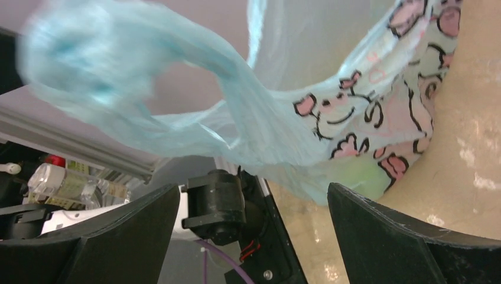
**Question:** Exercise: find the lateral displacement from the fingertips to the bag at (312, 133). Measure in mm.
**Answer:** 48 to the right

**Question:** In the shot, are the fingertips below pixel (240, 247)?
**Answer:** no

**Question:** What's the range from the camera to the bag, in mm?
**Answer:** 208

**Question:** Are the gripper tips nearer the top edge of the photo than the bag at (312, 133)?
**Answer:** no

